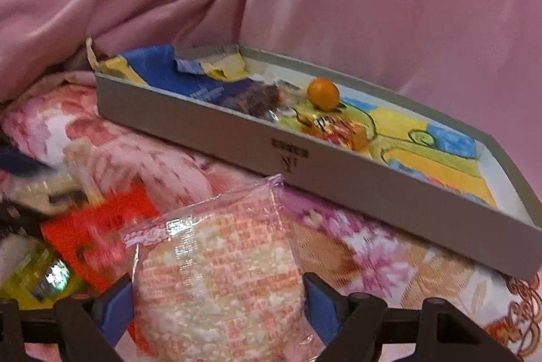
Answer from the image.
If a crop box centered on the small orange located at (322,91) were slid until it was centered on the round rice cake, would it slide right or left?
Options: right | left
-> left
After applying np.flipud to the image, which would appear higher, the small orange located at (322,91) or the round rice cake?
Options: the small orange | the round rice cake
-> the round rice cake
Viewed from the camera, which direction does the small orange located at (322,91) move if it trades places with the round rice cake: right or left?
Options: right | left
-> left
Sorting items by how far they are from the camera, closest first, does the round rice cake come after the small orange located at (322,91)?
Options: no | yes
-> no
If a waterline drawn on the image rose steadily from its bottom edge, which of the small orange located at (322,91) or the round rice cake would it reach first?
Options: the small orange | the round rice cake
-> the round rice cake
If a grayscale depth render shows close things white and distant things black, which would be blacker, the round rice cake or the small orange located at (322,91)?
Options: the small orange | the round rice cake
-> the small orange
